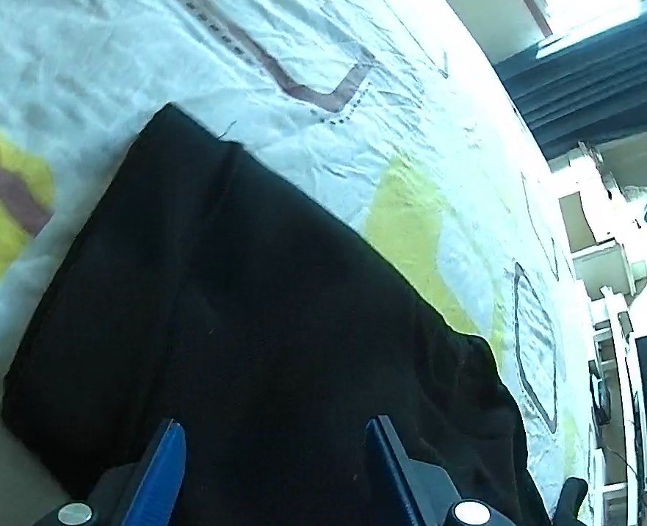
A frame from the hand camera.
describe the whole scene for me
A gripper with blue-edged fingers is over a piece of black fabric lying on a light patterned sheet with yellow and dark outlined shapes. The view is tilted, with a dark blue curtain and some white furniture holding assorted items off to the right.

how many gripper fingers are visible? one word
Two

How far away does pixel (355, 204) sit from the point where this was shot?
11.9 inches.

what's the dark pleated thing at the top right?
It looks like a dark blue curtain hanging by a bright window.

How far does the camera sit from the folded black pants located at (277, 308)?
7.1 inches.

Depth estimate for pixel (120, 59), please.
7.4 inches.

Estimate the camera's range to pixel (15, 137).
5.3 inches.

